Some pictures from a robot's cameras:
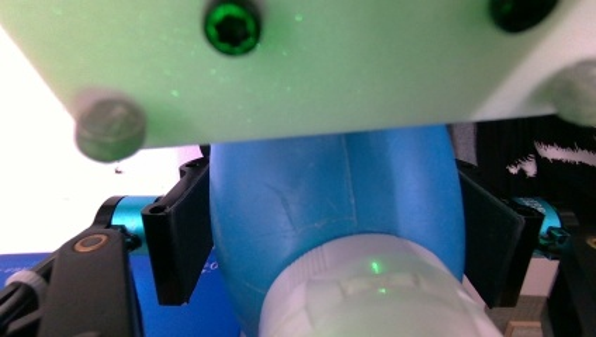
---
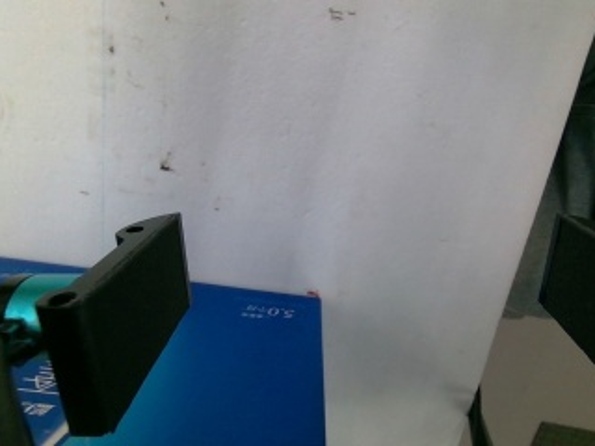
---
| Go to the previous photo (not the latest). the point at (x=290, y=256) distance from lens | 64 mm |
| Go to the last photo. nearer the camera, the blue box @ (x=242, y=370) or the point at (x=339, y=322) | the blue box @ (x=242, y=370) |
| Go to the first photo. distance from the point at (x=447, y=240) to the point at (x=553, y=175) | 372 mm |
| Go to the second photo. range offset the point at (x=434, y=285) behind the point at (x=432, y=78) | 44 mm |
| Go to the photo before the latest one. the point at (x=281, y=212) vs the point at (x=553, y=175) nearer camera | the point at (x=281, y=212) |
